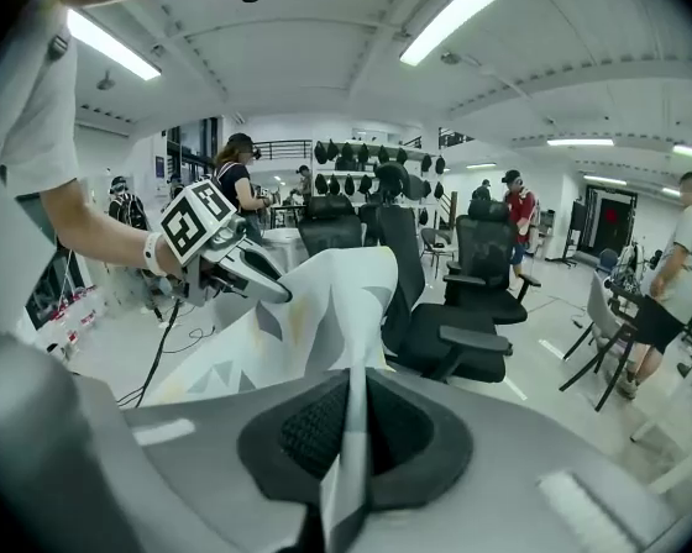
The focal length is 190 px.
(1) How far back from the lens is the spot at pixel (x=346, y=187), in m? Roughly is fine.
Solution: ~2.37 meters
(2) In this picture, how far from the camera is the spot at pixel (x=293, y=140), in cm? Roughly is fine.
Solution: ~658 centimeters
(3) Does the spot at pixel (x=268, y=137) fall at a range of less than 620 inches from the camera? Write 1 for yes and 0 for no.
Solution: 1
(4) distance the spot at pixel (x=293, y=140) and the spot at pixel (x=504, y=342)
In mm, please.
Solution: ~8856 millimeters
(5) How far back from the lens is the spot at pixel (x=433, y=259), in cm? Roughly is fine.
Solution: ~308 centimeters
